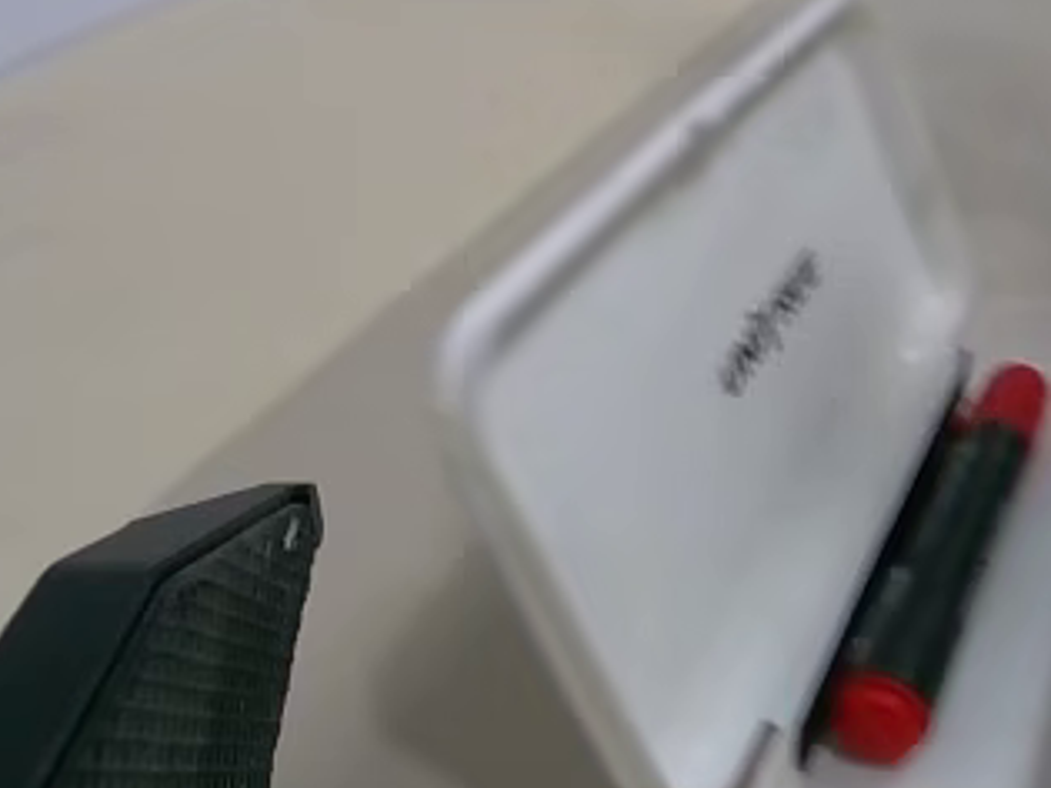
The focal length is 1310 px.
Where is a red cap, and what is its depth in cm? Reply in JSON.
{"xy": [882, 719], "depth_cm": 21.4}
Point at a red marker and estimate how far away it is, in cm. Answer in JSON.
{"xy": [902, 636], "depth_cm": 22.4}
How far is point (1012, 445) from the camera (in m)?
0.274
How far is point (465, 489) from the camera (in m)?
0.163
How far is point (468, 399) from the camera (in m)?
0.162
